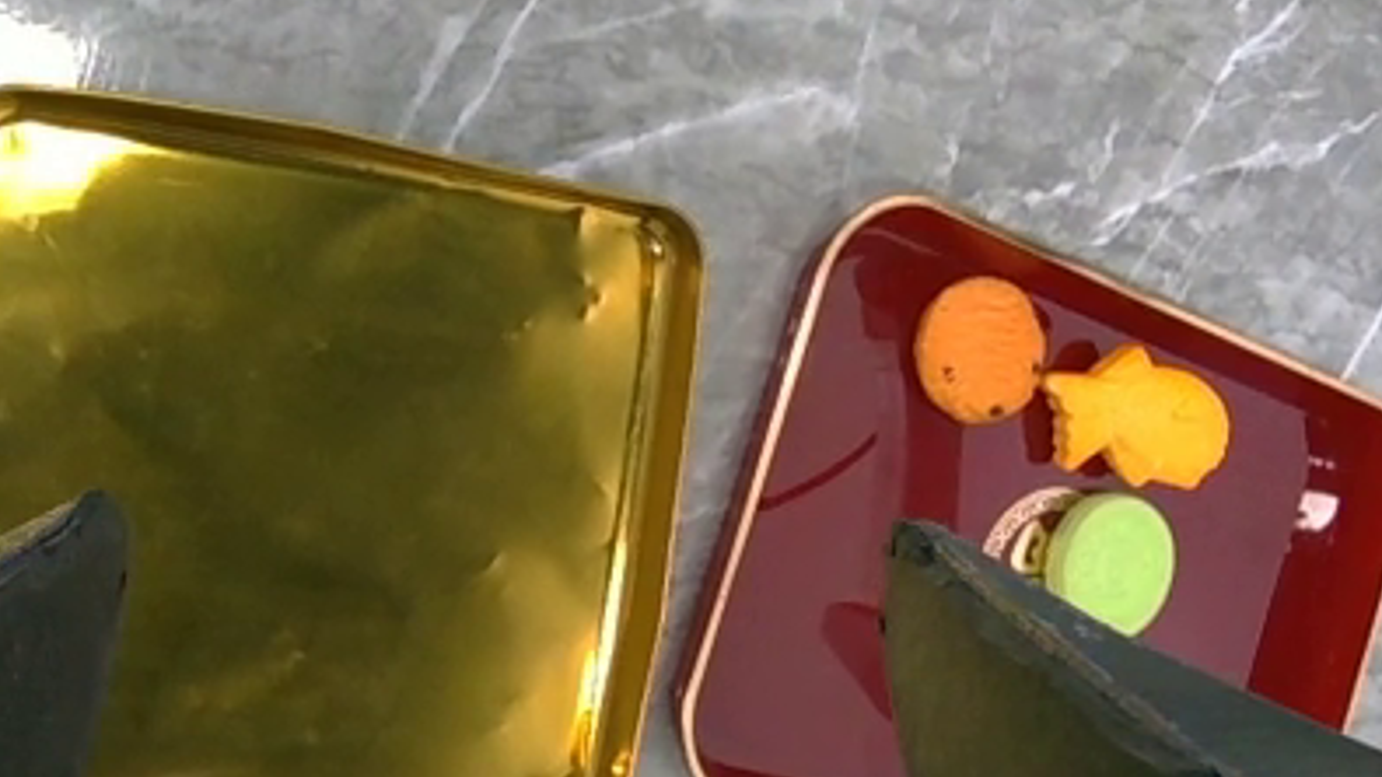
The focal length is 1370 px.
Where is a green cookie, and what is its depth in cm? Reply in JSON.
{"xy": [1110, 554], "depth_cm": 40.0}
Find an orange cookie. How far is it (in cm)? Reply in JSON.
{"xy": [981, 344], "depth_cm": 37.9}
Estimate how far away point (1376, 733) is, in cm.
47.1
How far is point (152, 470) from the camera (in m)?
0.305
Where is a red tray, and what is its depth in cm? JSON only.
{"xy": [1292, 537], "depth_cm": 44.0}
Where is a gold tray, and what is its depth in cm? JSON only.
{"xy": [372, 379], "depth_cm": 32.2}
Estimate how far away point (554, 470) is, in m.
0.342
